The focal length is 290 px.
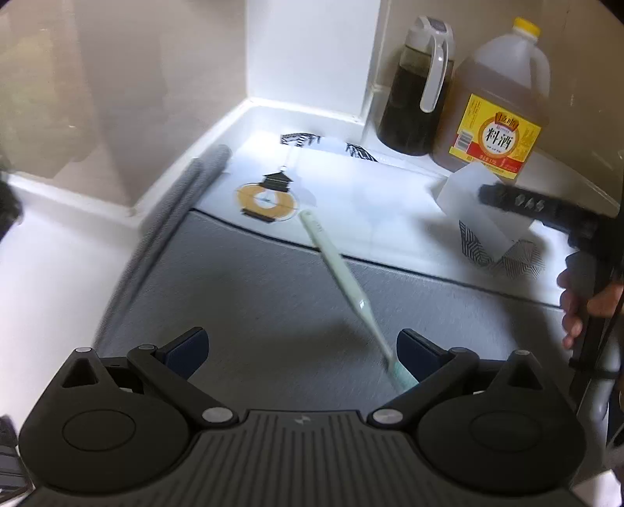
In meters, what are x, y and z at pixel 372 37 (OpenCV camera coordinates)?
(0.076, -0.257, 0.254)

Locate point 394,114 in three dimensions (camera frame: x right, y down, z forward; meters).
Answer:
(0.127, -0.210, 0.366)

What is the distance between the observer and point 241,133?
35.5 centimetres

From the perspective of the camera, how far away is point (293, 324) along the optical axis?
0.255 metres

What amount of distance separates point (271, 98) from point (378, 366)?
35.9 cm

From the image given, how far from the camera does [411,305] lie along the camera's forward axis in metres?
0.270

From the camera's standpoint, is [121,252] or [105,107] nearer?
[105,107]

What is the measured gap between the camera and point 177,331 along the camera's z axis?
0.235 m

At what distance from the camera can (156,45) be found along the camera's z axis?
160 mm

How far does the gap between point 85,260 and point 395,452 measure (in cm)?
37.1

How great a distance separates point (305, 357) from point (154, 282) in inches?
6.34

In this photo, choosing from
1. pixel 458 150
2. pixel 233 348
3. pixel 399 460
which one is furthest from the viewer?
pixel 458 150

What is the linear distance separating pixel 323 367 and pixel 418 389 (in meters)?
0.175

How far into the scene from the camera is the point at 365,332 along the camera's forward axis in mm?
254

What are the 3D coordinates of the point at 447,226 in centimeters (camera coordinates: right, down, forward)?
(17.4, -4.1, 32.4)

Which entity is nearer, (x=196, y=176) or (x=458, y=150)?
(x=196, y=176)

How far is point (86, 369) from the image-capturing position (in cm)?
7.2

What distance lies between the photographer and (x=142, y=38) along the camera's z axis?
143mm

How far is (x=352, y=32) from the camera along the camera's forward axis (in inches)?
10.06

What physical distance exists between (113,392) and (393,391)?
0.224 m

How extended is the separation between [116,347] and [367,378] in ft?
0.738

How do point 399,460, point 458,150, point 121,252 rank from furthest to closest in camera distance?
point 458,150 → point 121,252 → point 399,460
